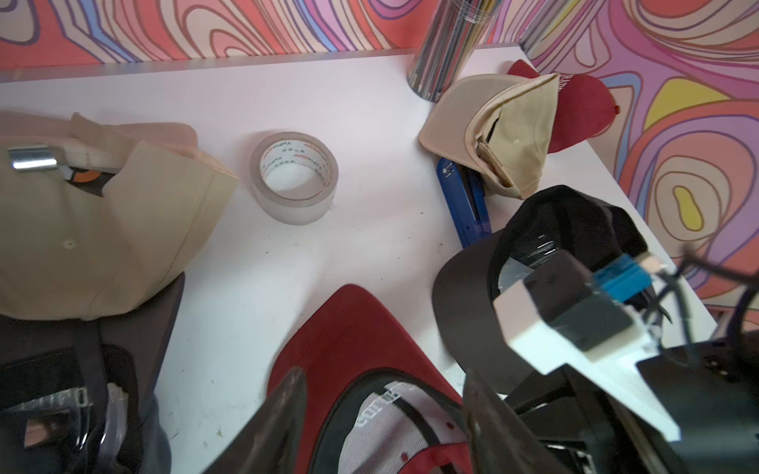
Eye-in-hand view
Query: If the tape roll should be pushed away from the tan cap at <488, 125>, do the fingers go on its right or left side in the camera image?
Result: right
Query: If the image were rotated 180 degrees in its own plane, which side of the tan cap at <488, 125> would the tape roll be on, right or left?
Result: right
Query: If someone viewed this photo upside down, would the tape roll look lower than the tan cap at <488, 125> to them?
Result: no
